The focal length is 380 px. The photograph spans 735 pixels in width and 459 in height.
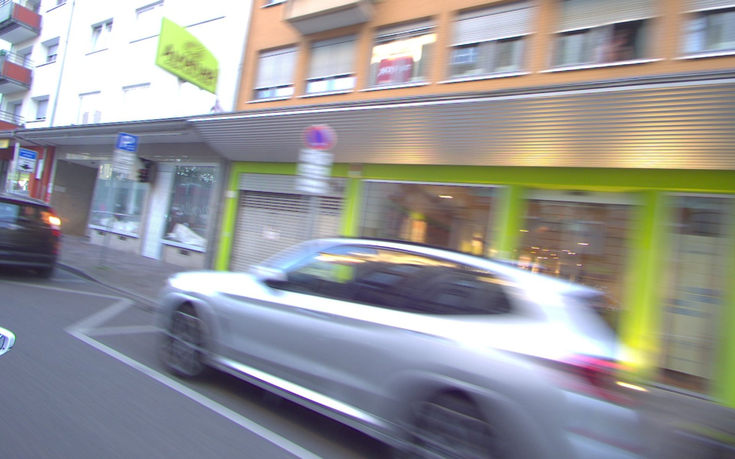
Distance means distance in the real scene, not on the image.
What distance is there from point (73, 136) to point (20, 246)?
9967mm

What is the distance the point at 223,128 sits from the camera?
9.43m

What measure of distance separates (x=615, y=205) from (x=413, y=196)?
16.9ft

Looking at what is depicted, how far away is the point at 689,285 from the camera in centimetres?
573

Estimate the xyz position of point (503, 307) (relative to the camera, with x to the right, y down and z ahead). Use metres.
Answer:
(1.02, 0.49, 2.86)

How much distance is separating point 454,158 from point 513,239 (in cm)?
183

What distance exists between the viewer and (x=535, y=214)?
1091 centimetres

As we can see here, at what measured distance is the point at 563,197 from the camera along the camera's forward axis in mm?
6861

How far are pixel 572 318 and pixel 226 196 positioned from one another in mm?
10452

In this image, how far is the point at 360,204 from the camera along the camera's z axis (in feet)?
28.8

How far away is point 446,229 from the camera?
1336 centimetres

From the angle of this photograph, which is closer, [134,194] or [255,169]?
[255,169]

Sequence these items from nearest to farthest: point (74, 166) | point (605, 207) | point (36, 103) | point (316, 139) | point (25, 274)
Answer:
1. point (316, 139)
2. point (605, 207)
3. point (25, 274)
4. point (74, 166)
5. point (36, 103)

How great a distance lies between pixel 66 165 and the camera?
677 inches

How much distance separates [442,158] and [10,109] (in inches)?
1024

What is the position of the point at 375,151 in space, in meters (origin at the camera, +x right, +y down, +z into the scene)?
(0.13, -1.78, 7.92)

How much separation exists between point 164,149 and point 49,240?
21.3 feet

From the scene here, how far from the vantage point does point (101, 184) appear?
14.9m

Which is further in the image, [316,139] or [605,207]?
[605,207]

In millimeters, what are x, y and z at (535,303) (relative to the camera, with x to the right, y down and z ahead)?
(1097, 403, 2495)

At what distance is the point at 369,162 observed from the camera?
8.49m

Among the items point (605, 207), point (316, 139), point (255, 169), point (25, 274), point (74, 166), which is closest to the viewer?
point (316, 139)
